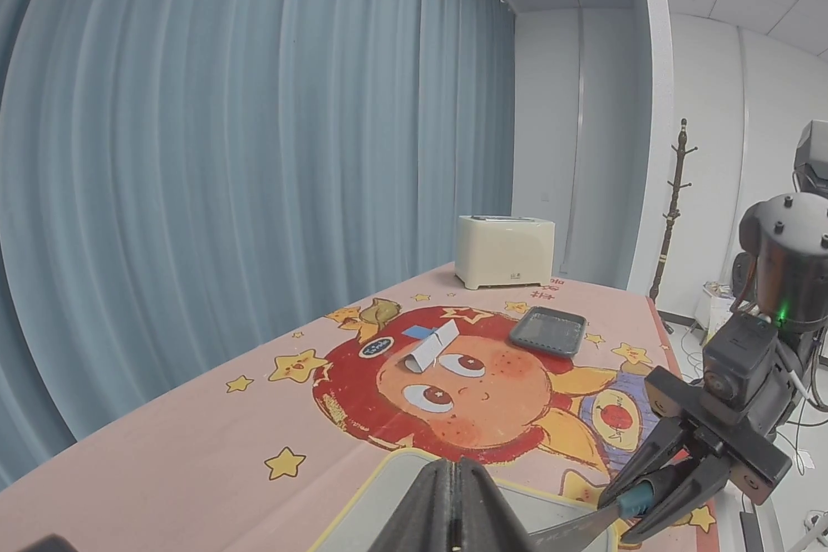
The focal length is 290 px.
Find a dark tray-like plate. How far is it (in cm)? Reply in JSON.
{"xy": [548, 330], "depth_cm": 47.0}
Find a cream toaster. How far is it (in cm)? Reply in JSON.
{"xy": [506, 251], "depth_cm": 63.7}
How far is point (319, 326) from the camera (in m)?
0.472
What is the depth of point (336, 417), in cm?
28.1
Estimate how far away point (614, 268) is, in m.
2.613
